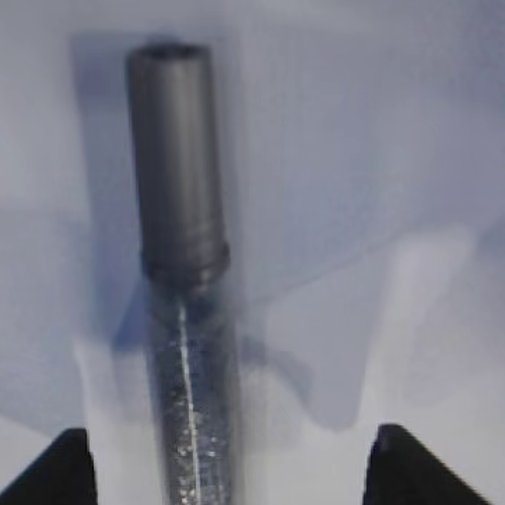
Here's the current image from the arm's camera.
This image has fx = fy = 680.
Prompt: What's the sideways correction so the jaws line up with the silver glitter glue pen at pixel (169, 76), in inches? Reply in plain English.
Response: The horizontal offset in the image from the tool tip to the silver glitter glue pen is 0.3 inches to the left.

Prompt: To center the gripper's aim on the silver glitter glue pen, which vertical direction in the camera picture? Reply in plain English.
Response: In this camera frame, the fingers aim at the silver glitter glue pen once they move up.

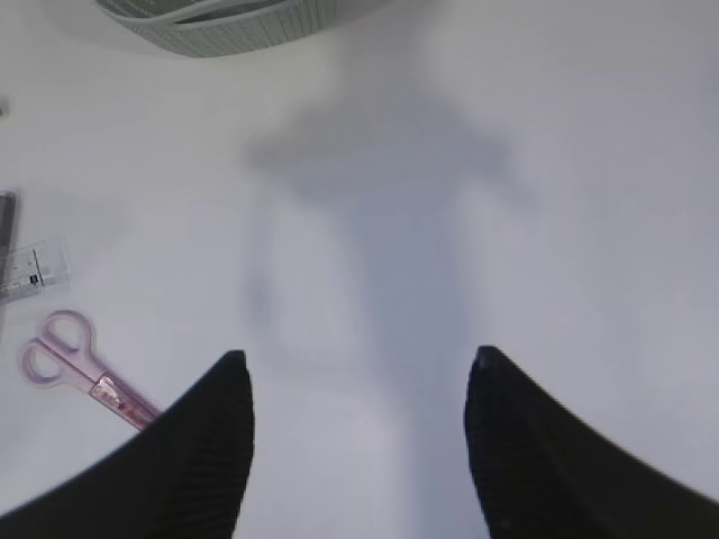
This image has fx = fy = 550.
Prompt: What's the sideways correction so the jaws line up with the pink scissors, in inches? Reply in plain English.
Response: The horizontal offset in the image from the tool tip to the pink scissors is 7.1 inches to the left.

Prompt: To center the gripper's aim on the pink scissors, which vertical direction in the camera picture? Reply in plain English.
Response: In this camera frame, the fingers aim at the pink scissors once they move down.

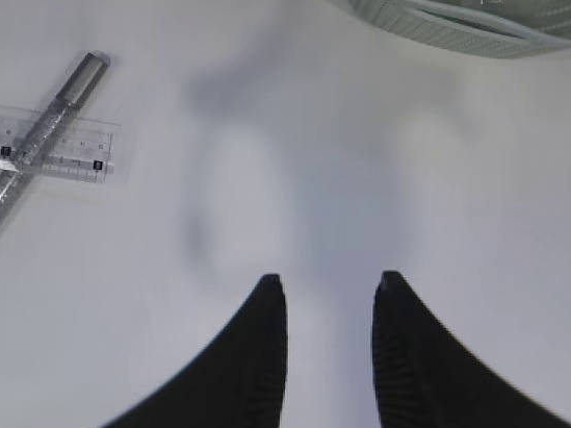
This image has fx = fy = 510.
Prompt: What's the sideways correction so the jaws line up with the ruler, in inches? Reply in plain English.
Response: The horizontal offset in the image from the tool tip to the ruler is 5.5 inches to the left.

